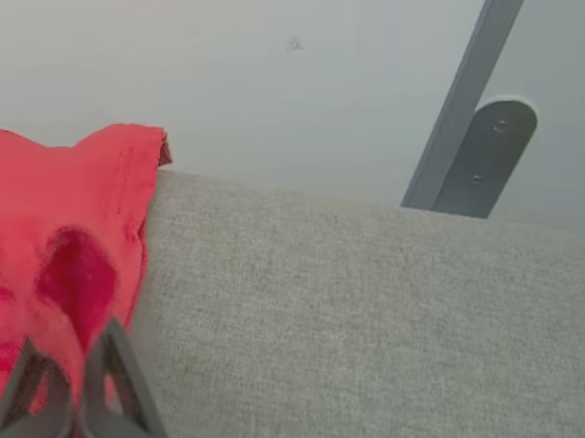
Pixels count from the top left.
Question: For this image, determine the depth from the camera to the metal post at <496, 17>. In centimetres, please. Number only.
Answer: 45.7

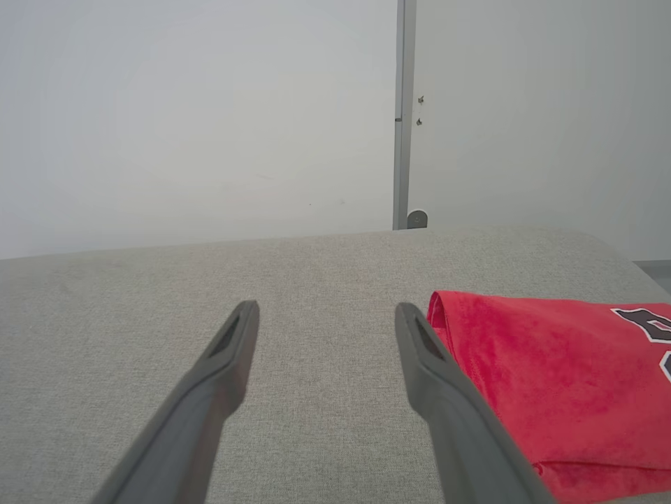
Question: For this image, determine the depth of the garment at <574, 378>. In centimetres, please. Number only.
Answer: 23.1

